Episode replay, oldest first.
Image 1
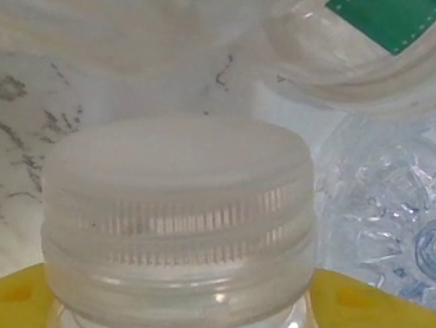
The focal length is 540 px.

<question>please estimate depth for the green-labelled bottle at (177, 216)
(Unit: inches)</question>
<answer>2.5 inches</answer>
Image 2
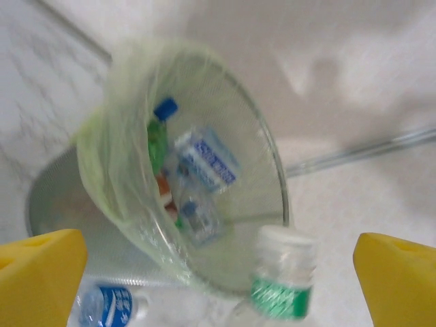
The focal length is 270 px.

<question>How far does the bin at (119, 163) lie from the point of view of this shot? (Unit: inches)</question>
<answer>7.8 inches</answer>
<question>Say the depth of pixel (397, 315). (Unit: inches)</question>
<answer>2.9 inches</answer>
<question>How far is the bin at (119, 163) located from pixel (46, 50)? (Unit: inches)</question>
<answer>15.2 inches</answer>
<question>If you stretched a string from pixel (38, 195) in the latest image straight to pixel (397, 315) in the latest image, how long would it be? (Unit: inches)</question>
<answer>15.5 inches</answer>
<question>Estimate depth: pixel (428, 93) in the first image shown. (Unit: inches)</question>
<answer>3.4 inches</answer>
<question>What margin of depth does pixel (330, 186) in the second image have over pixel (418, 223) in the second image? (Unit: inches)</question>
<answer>7.4 inches</answer>
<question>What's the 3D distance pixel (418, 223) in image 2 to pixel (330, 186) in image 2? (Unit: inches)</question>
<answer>9.7 inches</answer>
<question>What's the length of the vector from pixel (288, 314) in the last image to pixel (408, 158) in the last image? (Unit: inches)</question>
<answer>30.1 inches</answer>
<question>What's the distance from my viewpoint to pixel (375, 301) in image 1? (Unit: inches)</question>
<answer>3.2 inches</answer>
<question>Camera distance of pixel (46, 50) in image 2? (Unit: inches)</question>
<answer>17.7 inches</answer>
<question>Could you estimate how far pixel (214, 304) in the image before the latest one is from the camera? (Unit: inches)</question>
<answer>2.6 inches</answer>
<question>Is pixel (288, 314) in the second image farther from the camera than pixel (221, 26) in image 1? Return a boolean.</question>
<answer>True</answer>
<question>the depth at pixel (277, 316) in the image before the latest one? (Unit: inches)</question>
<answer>2.8 inches</answer>
